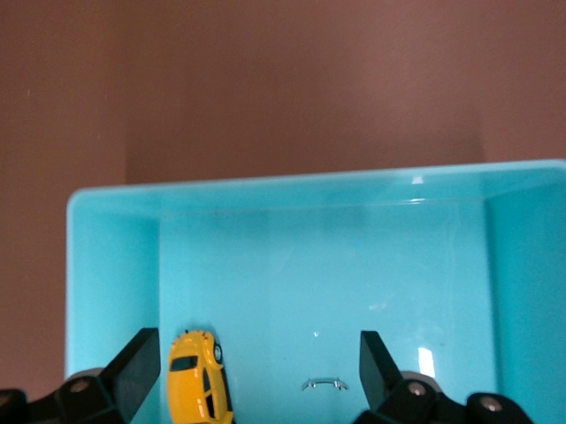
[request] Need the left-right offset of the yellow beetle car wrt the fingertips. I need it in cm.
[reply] Left: 5.9 centimetres
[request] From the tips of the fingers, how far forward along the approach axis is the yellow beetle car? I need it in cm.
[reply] 10.8 centimetres
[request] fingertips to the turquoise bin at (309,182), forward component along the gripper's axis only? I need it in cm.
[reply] 7.7 centimetres
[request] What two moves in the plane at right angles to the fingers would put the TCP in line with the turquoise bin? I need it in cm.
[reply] Right: 2.8 centimetres and up: 7.2 centimetres
